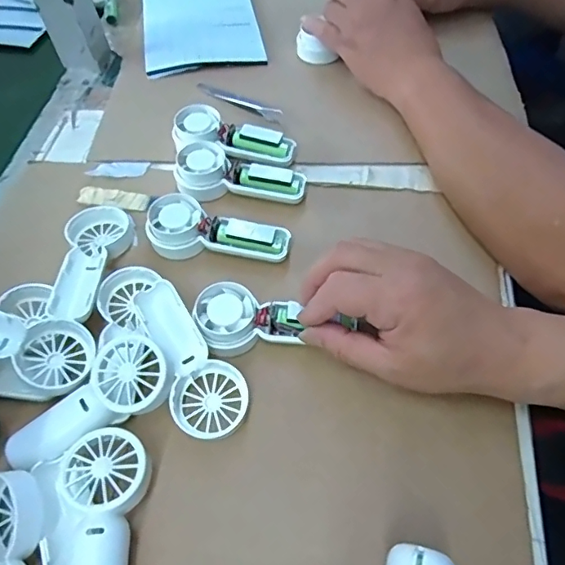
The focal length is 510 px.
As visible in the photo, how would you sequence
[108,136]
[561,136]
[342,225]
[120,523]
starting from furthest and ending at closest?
[561,136] → [108,136] → [342,225] → [120,523]

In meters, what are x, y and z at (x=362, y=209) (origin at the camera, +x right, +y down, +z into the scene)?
(0.067, -0.061, 0.423)

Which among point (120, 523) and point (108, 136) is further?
point (108, 136)

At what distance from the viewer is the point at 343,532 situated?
296 mm

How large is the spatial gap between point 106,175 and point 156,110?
0.334 ft

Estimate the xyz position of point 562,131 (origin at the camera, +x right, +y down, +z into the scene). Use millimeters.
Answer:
(376, -202, 677)

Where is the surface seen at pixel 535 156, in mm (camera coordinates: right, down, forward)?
(184, -92, 367)

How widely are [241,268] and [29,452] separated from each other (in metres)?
0.188

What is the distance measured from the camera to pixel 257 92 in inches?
20.36

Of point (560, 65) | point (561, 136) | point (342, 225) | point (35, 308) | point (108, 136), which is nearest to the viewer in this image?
point (35, 308)

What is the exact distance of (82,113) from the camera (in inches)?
19.96

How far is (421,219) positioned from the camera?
0.416 meters

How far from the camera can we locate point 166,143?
0.478 meters

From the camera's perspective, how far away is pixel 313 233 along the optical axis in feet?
1.339

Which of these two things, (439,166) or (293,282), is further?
(439,166)

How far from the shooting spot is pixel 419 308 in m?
0.286

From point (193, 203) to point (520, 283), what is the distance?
10.03 inches

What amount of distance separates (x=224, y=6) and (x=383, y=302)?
48.1 cm

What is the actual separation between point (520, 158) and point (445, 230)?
0.077 m

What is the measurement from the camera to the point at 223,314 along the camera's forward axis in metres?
0.340

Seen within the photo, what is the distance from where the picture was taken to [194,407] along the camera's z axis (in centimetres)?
32.6

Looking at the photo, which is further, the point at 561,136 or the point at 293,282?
the point at 561,136

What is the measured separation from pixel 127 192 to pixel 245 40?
242 mm
